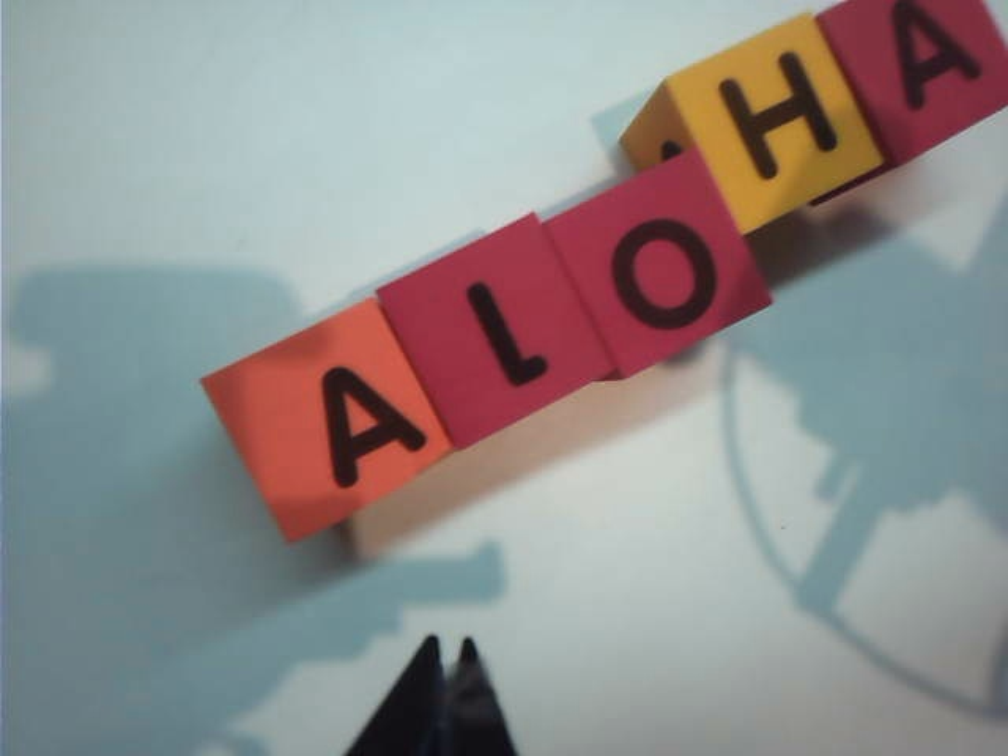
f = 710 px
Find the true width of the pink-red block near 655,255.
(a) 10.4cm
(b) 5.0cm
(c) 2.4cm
(b)
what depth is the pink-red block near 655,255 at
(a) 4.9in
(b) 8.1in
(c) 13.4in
(b)
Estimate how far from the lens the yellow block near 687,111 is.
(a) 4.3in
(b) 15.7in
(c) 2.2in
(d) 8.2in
(d)
